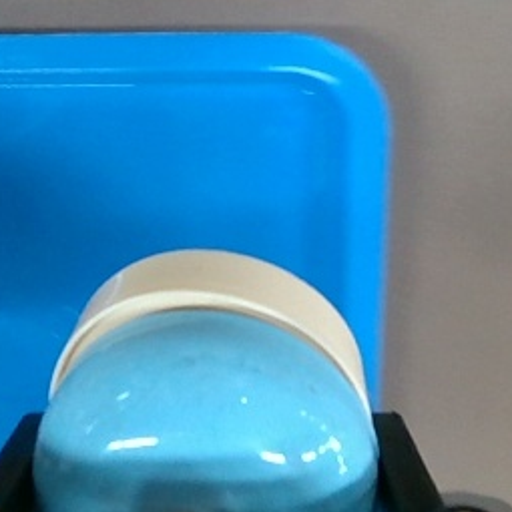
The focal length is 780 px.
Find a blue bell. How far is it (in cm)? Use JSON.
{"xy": [197, 458], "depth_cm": 11.3}
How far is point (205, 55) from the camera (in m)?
0.282
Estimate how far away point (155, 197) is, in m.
0.327
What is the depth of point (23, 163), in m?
0.325
